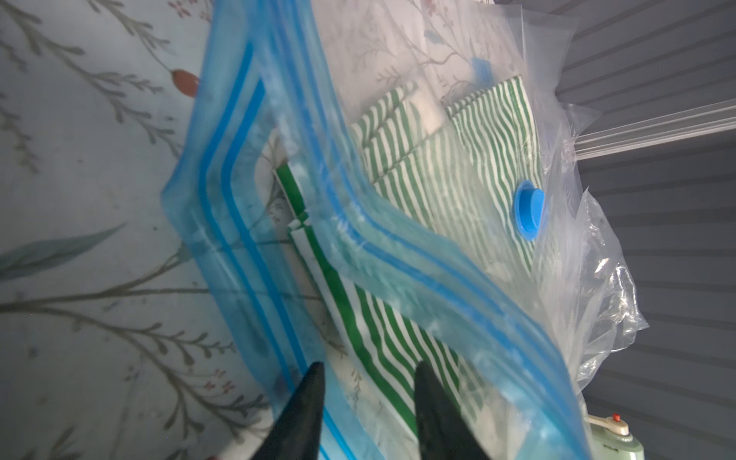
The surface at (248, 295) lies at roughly 9.2 centimetres from the camera.
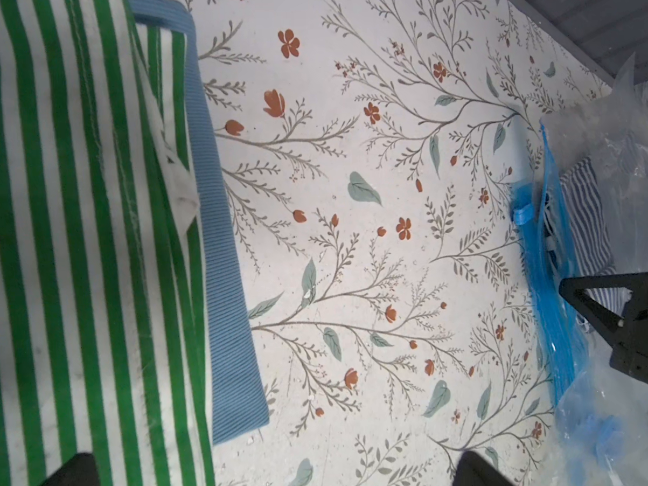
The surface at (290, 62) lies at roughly 23.1 centimetres from the camera.
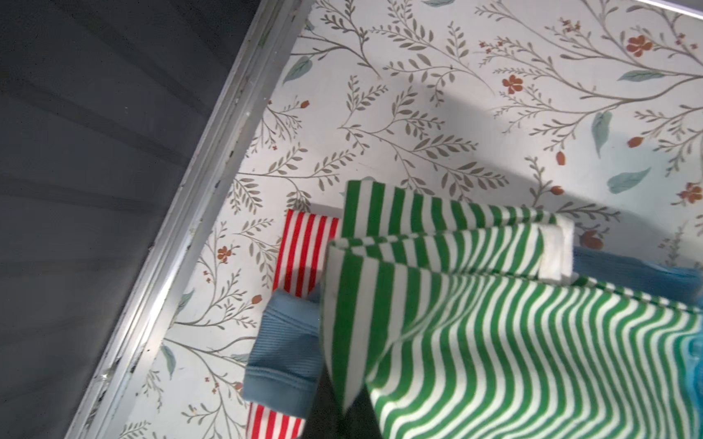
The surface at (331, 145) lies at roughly 23.8 centimetres from the camera.
